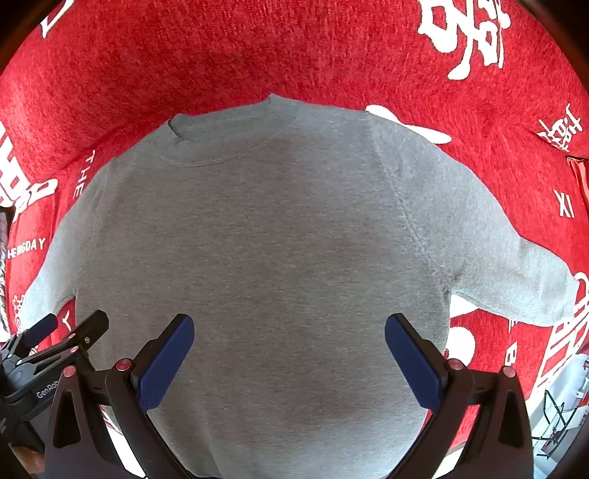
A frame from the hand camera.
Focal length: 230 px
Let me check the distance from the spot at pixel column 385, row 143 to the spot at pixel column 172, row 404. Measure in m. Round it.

Approximately 0.34 metres.

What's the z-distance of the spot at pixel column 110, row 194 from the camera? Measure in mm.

Looks like 209 millimetres.

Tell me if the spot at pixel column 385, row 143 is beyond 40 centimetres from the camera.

No.

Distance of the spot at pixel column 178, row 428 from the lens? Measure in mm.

About 156 millimetres from the camera.

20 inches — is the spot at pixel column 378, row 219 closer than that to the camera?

Yes.

